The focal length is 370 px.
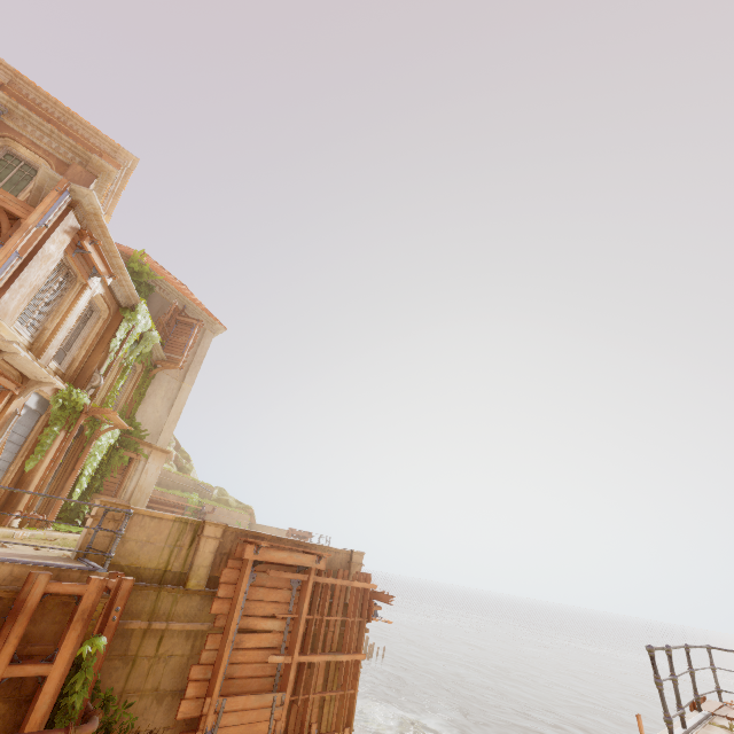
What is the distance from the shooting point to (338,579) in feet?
36.6

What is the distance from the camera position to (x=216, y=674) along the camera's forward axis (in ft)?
27.2

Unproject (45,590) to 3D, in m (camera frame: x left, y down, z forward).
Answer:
(4.76, 3.30, 5.43)

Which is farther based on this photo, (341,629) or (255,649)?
(341,629)

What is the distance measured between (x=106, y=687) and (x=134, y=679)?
50 cm

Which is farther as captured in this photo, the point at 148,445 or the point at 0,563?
the point at 148,445

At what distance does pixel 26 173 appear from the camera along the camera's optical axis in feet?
43.9

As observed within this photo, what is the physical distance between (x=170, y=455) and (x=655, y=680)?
38768 millimetres

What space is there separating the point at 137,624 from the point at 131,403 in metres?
13.8

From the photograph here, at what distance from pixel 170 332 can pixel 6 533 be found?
13265 millimetres

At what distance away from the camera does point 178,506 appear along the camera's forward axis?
1019 inches

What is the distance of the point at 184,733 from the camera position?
25.6 ft

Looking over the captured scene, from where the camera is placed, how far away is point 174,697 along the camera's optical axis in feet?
26.1

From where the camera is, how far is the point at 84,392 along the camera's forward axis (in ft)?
45.1

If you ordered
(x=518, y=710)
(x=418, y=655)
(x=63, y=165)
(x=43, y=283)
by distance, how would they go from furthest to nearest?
1. (x=418, y=655)
2. (x=518, y=710)
3. (x=63, y=165)
4. (x=43, y=283)

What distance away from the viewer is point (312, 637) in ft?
34.6

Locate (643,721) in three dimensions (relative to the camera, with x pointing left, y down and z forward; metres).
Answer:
(-25.40, 32.55, 33.66)

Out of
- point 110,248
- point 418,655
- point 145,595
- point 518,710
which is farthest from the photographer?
point 418,655

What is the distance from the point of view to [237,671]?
347 inches

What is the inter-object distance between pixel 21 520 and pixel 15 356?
6.45 meters

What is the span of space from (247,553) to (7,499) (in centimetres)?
880

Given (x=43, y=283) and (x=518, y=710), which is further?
(x=518, y=710)

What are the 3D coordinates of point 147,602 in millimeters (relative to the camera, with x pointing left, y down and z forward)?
(4792, 5143, 8008)
